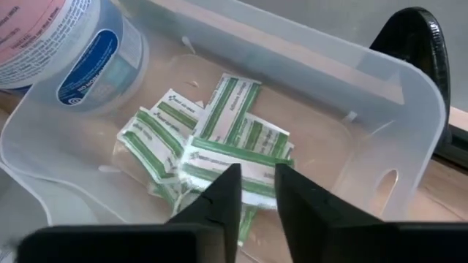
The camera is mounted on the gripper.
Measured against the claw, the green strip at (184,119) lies left.
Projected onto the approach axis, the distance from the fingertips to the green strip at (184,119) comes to 8.5 centimeters.
